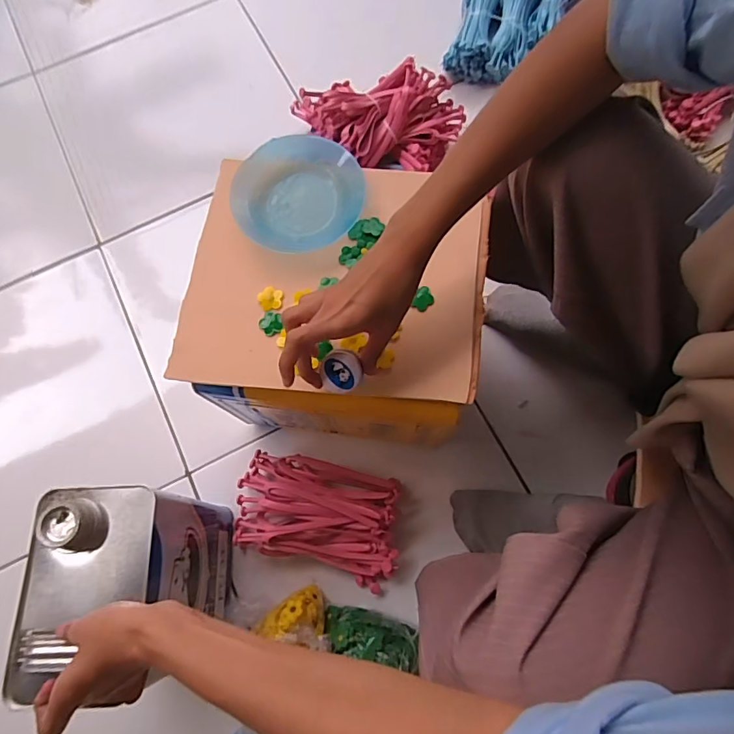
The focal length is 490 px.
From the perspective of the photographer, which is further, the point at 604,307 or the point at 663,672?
the point at 604,307

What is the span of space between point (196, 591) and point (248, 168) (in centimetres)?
45.4

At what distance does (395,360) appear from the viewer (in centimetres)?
44.8

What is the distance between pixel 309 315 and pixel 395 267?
0.08 meters

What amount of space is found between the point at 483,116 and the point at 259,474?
1.585 ft

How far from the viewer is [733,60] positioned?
9.65 inches

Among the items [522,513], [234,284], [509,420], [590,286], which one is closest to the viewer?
[590,286]

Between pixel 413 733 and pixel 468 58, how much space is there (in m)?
0.85

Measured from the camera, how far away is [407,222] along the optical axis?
362mm

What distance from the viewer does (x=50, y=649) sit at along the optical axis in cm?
37.6

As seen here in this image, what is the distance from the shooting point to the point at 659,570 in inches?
13.90

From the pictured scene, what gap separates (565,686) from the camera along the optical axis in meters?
0.27

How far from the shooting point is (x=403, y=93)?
0.69 metres

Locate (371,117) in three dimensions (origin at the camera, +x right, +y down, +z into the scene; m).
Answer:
(0.006, -0.362, 0.706)

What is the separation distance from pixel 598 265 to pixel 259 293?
30.0 centimetres

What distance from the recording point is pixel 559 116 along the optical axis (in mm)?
331

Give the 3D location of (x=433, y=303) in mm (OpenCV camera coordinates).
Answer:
(62, -59, 455)

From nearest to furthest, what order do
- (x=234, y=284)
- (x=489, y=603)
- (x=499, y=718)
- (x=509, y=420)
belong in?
(x=499, y=718), (x=489, y=603), (x=234, y=284), (x=509, y=420)

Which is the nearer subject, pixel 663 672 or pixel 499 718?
pixel 499 718

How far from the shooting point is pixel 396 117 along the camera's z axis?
710mm

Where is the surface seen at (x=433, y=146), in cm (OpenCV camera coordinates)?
(9.9, -33.1, 72.8)

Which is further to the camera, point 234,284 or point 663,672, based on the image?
point 234,284

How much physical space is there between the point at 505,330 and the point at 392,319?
1.160 ft
